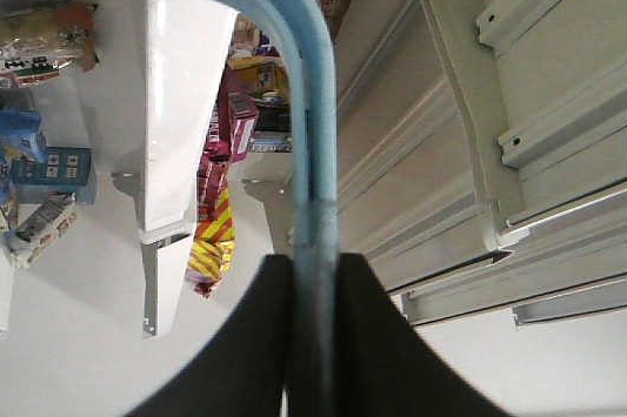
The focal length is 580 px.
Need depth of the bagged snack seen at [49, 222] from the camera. It's 43.9 in away.
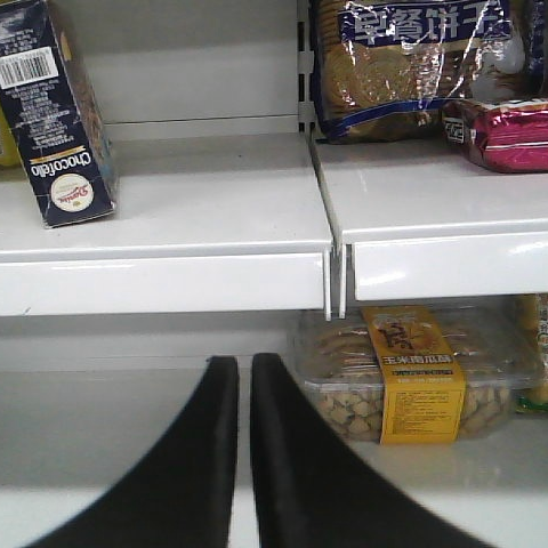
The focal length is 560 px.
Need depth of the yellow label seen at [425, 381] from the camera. It's 20.5 in away.
